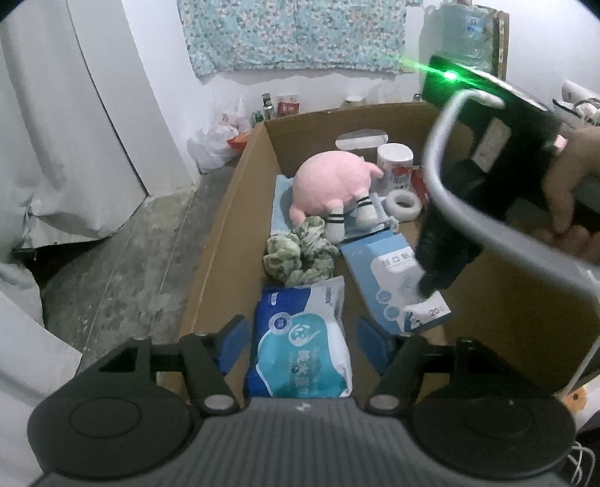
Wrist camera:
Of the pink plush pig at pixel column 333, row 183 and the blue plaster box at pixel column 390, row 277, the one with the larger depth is the pink plush pig.
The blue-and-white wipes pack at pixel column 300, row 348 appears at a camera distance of 19.3 cm.
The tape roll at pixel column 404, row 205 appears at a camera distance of 33.8 cm.
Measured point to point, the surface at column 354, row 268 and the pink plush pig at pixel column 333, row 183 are 9.9 cm apart.
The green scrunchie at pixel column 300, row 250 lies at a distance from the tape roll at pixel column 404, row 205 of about 15.1 cm.
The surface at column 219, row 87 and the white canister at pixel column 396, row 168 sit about 151.1 cm from each other.
